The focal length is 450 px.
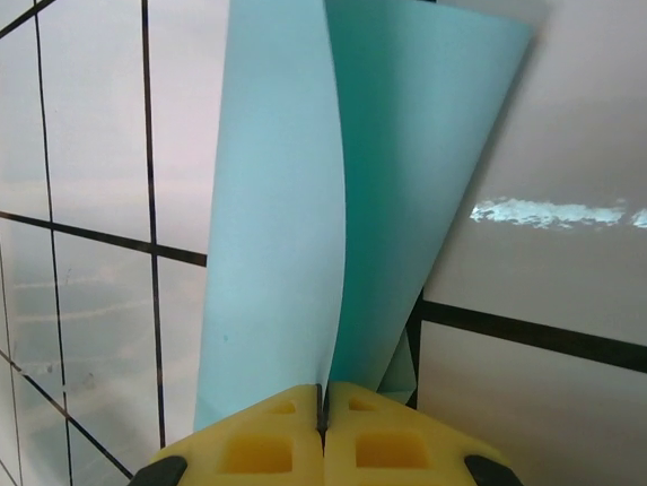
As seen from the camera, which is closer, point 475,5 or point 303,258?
point 475,5

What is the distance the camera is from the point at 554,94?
0.068 metres

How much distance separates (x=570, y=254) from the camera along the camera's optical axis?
0.226 ft

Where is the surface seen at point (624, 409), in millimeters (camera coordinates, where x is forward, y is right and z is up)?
(66, 45, -25)

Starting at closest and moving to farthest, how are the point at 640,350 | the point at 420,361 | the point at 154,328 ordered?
the point at 640,350 → the point at 420,361 → the point at 154,328

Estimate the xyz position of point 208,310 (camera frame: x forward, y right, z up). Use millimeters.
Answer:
(134, -35, -20)

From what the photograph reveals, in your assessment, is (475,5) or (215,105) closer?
(475,5)

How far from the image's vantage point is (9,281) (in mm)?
276

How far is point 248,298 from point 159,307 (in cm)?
5.0

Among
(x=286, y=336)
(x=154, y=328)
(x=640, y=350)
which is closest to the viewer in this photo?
(x=640, y=350)

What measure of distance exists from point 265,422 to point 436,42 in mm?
72

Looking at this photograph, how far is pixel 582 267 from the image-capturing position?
0.068m

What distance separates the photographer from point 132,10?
14.5 cm

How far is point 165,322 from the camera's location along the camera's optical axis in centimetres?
15.1

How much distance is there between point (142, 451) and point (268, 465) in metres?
0.128

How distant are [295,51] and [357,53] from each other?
0.056 feet

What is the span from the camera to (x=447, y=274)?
3.24 inches

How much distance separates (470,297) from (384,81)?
0.044m

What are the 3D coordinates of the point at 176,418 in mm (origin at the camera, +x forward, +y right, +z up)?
(153, -51, -61)

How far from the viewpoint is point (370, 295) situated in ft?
0.306

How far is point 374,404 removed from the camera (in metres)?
0.079

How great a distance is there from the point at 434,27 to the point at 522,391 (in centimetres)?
6.5

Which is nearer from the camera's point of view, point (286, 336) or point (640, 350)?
point (640, 350)
